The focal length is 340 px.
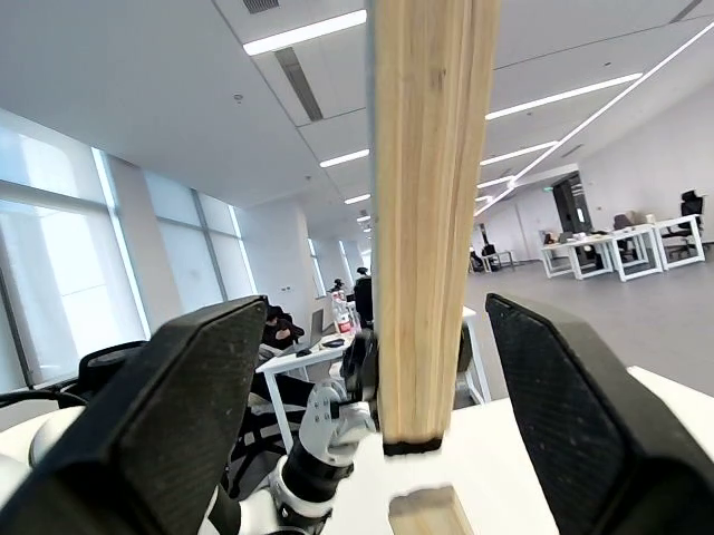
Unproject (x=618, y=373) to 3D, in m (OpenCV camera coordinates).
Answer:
(0.041, 0.015, 0.056)

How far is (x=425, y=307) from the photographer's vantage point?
175 millimetres

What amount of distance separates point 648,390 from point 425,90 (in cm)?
13.3

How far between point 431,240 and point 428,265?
0.50 inches

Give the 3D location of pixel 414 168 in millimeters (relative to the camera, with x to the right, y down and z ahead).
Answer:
(20, -53, 155)

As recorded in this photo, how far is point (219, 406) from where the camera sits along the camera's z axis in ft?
0.248

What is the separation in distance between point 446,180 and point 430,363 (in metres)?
0.098

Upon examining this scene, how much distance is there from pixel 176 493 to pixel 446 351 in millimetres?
144

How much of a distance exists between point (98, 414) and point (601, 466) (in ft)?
0.266

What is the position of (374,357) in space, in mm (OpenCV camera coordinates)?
(2, 50, 230)

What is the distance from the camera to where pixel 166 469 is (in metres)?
0.063

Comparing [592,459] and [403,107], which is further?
[403,107]

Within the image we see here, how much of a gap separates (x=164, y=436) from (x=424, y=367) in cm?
14.4

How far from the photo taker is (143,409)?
0.058 meters

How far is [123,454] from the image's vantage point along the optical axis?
0.053 m

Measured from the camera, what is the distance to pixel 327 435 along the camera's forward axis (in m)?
0.318

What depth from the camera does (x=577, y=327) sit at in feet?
0.216

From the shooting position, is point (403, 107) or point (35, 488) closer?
point (35, 488)

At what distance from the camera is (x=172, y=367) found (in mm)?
63

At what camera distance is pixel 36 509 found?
0.137 feet

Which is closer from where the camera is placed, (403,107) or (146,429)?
(146,429)
